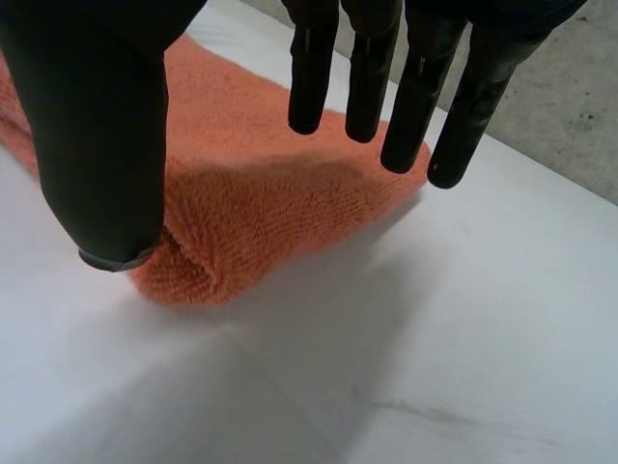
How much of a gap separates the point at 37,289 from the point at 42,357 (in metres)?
0.027

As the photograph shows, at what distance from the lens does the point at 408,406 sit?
141 millimetres

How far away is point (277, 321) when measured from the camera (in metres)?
0.152

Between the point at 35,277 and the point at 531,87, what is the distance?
592 millimetres

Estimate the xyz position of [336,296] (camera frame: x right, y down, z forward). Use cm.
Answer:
(1.4, 3.1, 17.4)

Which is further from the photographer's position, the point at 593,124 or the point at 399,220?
the point at 593,124

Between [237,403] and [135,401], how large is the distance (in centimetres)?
3.0

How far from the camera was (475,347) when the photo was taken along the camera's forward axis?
178 millimetres

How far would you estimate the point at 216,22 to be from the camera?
52.8 cm

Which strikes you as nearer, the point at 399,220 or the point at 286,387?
the point at 286,387

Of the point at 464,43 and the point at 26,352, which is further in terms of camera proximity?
the point at 464,43

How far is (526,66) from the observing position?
0.509 meters

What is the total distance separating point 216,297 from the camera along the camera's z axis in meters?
0.142

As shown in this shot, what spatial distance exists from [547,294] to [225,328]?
207 millimetres

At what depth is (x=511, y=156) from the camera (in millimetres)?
503

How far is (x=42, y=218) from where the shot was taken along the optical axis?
0.150 metres

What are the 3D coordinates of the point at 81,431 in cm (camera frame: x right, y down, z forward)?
(-6.0, 5.4, 10.0)
